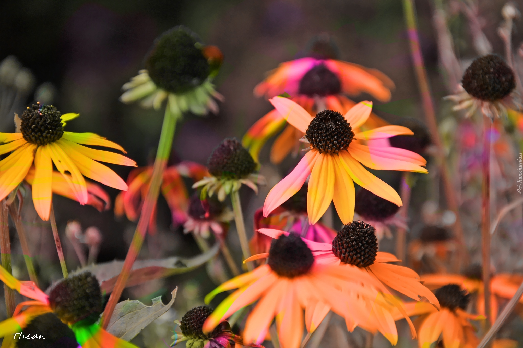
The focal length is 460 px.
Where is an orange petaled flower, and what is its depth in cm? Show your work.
Position in the image: (340, 159)
Edges: (269, 192), (418, 154)
Size in pixels = sqrt((418 - 269)**2 + (192 - 154)**2) = 154 px
Physical size ~ 5.2 cm
Distance = focal length * physical size / size in pixels = 460 * 5.2 / 154 = 15.5 cm
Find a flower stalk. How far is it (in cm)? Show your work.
Position in the image: (145, 208)
Edges: (106, 327), (177, 110)
Size in pixels = sqrt((177 - 106)**2 + (327 - 110)**2) = 228 px
Physical size ~ 8.4 cm
Distance = focal length * physical size / size in pixels = 460 * 8.4 / 228 = 16.9 cm
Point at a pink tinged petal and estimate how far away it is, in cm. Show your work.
Position in the image: (381, 159)
Edges: (346, 149), (427, 172)
Size in pixels = sqrt((427 - 346)**2 + (172 - 149)**2) = 84 px
Physical size ~ 2.8 cm
Distance = focal length * physical size / size in pixels = 460 * 2.8 / 84 = 15.3 cm
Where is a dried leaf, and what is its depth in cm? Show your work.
Position in the image: (146, 269)
Edges: (71, 274), (216, 254)
Size in pixels = sqrt((216 - 71)**2 + (274 - 254)**2) = 146 px
Physical size ~ 5.3 cm
Distance = focal length * physical size / size in pixels = 460 * 5.3 / 146 = 16.7 cm
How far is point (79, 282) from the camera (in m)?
0.131
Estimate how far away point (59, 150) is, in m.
0.150
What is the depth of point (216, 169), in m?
0.186
